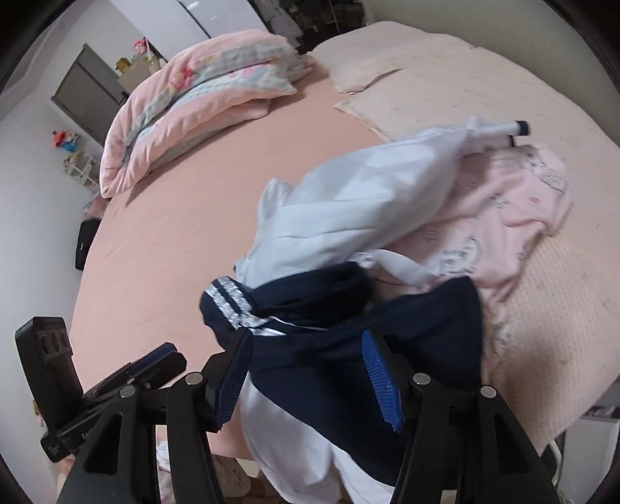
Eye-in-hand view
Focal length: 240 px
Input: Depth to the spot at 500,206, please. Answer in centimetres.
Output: About 14.7 centimetres.
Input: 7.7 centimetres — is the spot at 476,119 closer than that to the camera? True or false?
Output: False.
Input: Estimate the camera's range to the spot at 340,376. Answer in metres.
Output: About 0.137 metres.
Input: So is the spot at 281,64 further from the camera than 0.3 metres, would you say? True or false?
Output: True.
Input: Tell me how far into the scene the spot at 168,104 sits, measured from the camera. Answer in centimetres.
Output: About 56.1 centimetres.
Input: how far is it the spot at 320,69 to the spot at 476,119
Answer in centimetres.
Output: About 73.9 centimetres.
